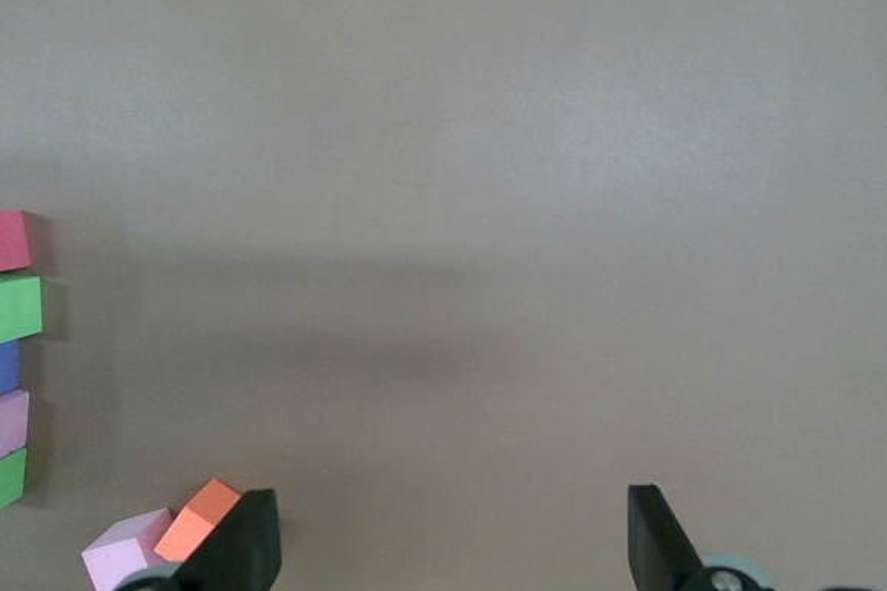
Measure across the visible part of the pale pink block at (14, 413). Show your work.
Physical size: about 6.8 cm
Opposite edges: (14, 390), (14, 450)
Apparent size = 450 - 390 = 60 px
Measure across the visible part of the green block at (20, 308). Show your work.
Physical size: about 6.4 cm
Opposite edges: (20, 277), (20, 338)
Apparent size = 338 - 277 = 61 px
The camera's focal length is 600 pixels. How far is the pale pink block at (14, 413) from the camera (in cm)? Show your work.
Distance from the camera = focal length * physical size / apparent size = 600 * 6.8 / 60 = 68.0 cm
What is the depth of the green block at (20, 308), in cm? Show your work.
Distance from the camera = focal length * physical size / apparent size = 600 * 6.4 / 61 = 63.0 cm
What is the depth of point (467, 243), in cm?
60.1
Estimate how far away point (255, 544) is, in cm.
14.1
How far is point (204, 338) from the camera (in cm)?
63.1
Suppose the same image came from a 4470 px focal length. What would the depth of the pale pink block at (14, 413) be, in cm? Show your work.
Distance from the camera = focal length * physical size / apparent size = 4470 * 6.8 / 60 = 506.6 cm
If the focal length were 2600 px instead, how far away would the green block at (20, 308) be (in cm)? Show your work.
Distance from the camera = focal length * physical size / apparent size = 2600 * 6.4 / 61 = 272.8 cm
